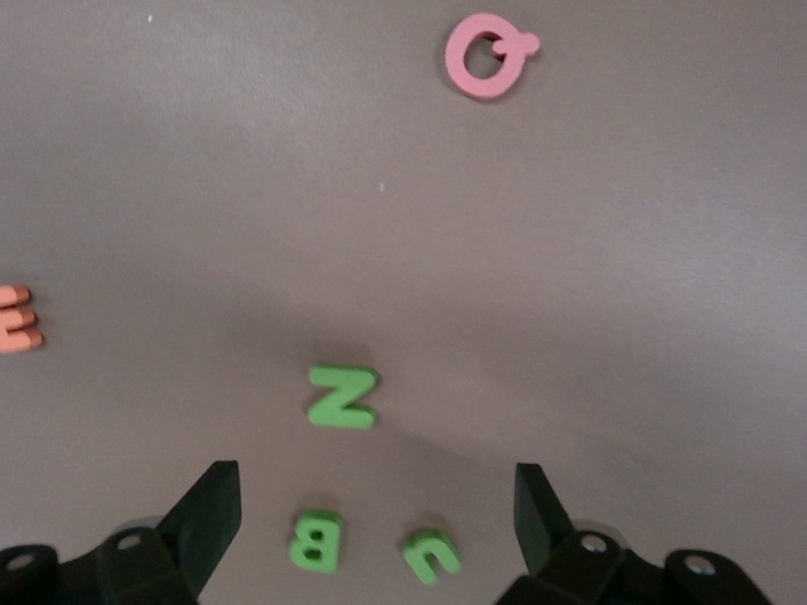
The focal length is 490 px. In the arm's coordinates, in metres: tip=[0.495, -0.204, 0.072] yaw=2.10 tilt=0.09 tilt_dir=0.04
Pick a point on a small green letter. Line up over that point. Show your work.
Small green letter: pixel (315, 547)
Where the gripper would land: (394, 404)
Gap right in the picture ≈ -0.042 m
Gap up in the picture ≈ -0.077 m
Picture right, in the arm's axes = (cos(yaw), sin(yaw)) = (cos(2.10), sin(2.10)) = (-0.505, 0.863)
Picture up, in the arm's axes = (-sin(yaw), cos(yaw)) = (-0.863, -0.505)
Move = gap right * picture right + gap up * picture up = -0.042 * (-0.505, 0.863) + (-0.077) * (-0.863, -0.505) = (0.088, 0.003) m
Target = tip + move = (0.495, -0.204) + (0.088, 0.003) = (0.583, -0.201) m
Length of the move = sqrt(0.088^2 + 0.003^2) = 0.088 m
Lined up already (within 0.02 m)? 0.088 >= 0.02, so no
